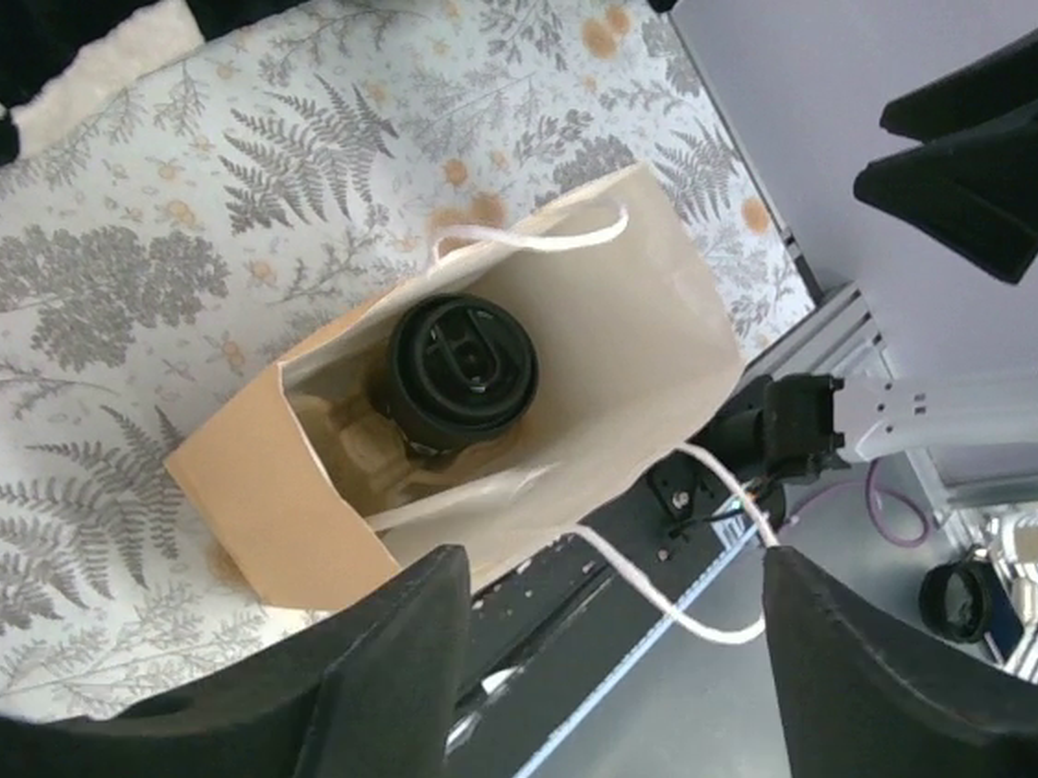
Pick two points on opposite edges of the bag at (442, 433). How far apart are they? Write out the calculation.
Actual size ≈ 31.7 cm
Edge pixels: (233, 559), (710, 273)
Apparent size = √((710 − 233)² + (559 − 273)²) = 556 px
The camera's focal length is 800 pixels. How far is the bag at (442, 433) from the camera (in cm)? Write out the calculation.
Distance = focal length × actual size / apparent size = 800 × 31.7 / 556 = 45.6 cm
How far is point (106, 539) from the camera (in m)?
0.46
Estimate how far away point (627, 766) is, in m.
0.65
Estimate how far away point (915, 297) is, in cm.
92.1
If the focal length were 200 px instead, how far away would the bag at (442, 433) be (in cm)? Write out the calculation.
Distance = focal length × actual size / apparent size = 200 × 31.7 / 556 = 11.4 cm
